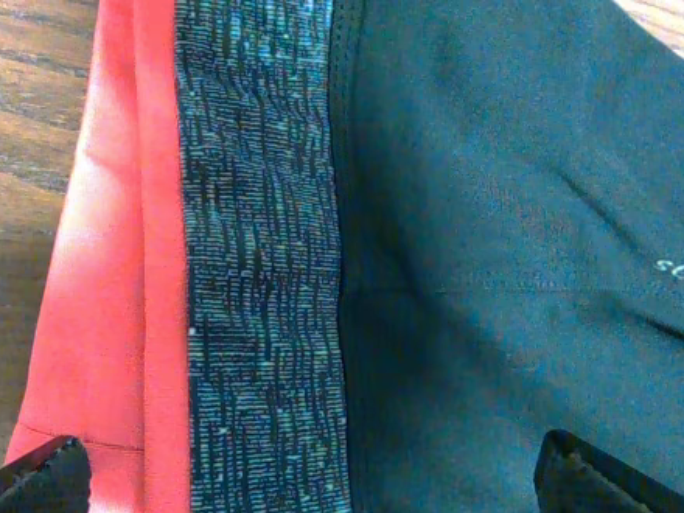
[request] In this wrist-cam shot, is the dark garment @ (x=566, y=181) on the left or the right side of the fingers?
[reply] right
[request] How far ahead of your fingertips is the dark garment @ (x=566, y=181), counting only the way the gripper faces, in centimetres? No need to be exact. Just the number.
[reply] 10
